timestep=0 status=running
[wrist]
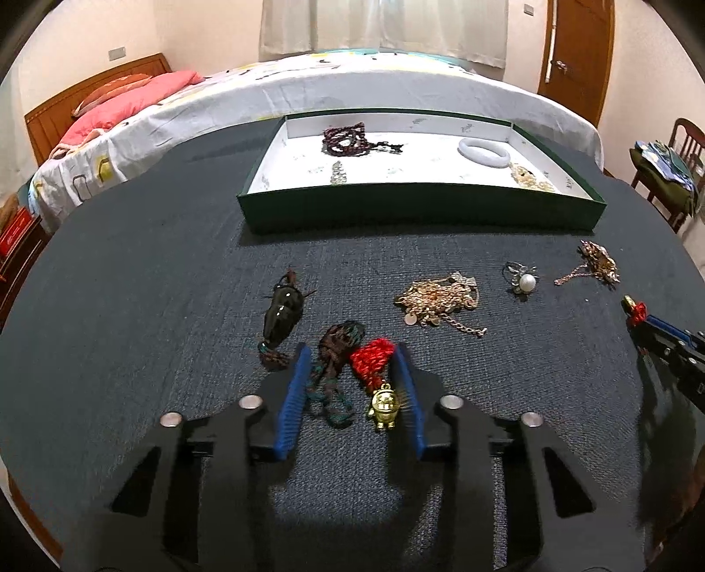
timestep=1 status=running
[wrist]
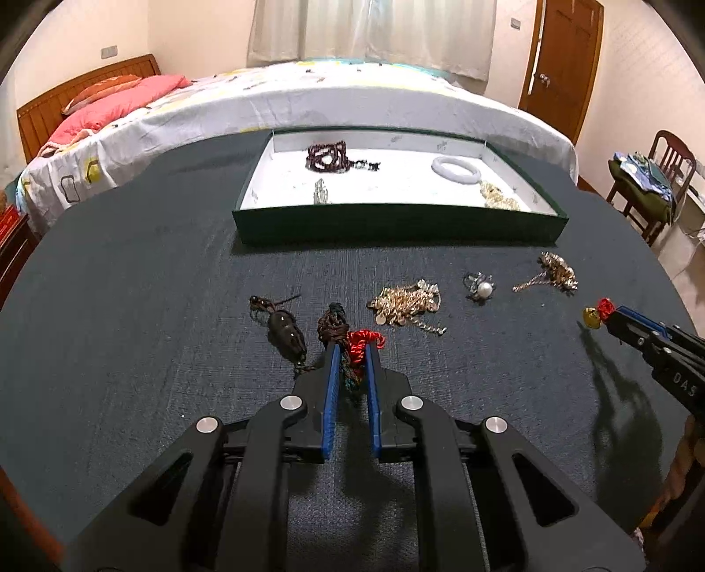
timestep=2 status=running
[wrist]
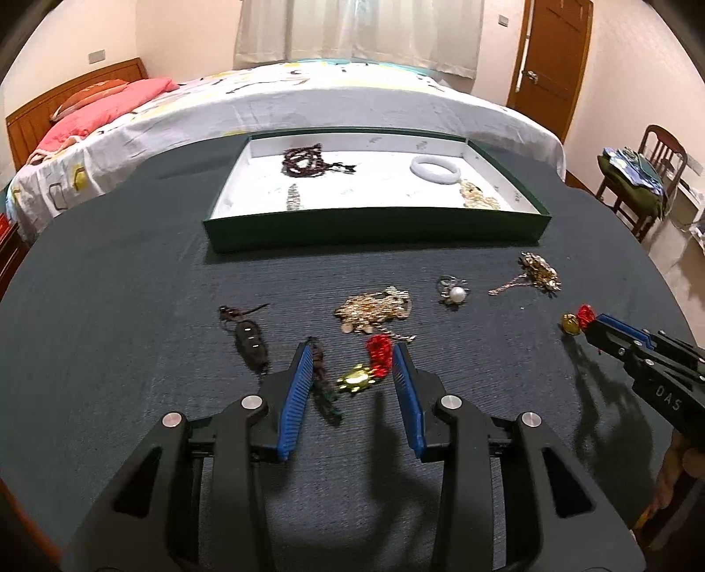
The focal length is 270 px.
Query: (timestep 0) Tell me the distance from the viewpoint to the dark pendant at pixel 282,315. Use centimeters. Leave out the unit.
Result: 13.4
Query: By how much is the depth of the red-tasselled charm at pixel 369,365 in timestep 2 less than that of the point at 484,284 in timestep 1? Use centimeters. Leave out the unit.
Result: 2.6
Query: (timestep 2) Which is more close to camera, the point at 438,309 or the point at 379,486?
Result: point at 379,486
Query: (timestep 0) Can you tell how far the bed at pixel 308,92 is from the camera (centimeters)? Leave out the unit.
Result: 43.3
